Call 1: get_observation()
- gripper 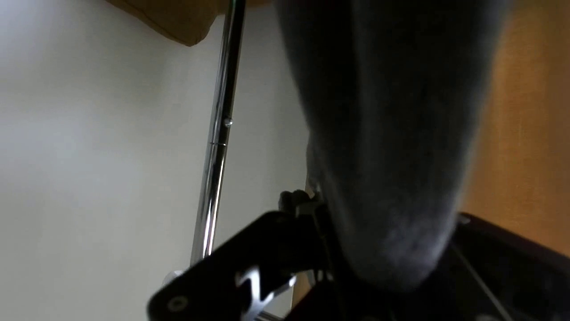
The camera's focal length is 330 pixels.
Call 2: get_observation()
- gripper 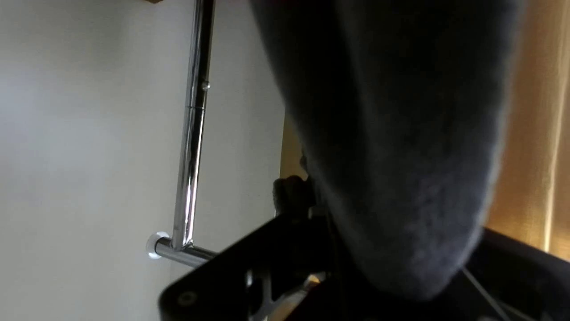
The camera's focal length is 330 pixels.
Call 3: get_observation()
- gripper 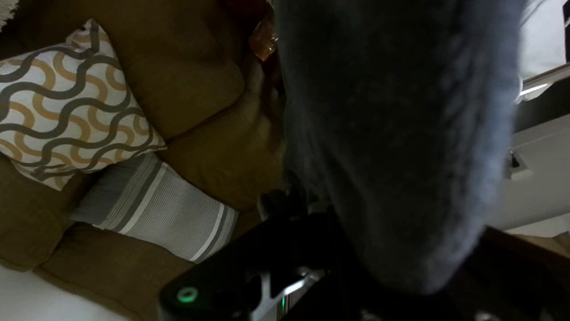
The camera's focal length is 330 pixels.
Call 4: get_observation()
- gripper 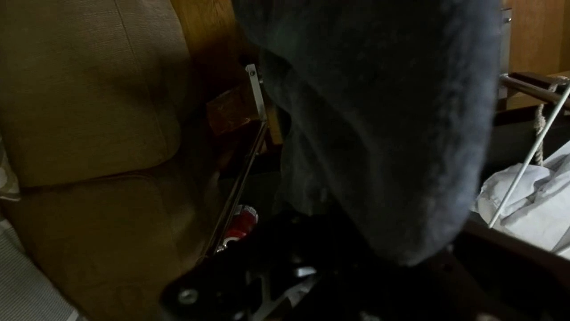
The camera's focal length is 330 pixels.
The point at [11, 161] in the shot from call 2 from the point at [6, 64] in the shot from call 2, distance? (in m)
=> ~0.34m
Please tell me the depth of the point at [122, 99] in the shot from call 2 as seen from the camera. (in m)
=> 1.56m, roughly.
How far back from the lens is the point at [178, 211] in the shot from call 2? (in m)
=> The point at [178, 211] in the shot from call 2 sits about 0.54m away.
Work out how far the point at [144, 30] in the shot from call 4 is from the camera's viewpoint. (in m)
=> Roughly 0.69m from the viewpoint.
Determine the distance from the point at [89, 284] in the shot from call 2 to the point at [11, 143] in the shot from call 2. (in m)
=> Around 0.72m, point to point.
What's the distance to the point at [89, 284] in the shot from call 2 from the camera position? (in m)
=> Approximately 1.52m.
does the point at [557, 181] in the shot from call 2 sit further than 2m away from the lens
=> No.
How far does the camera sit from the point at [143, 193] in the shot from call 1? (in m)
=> Somewhere near 1.60m.
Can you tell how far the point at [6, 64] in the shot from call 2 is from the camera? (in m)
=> 1.14m.
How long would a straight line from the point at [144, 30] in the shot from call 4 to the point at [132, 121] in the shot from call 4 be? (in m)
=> About 0.19m apart.
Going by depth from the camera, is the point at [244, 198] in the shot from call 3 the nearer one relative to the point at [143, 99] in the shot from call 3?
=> No.
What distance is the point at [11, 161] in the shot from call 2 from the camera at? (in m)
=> Roughly 1.20m from the viewpoint.
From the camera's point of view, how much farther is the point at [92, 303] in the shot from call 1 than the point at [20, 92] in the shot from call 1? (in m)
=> by 0.30m
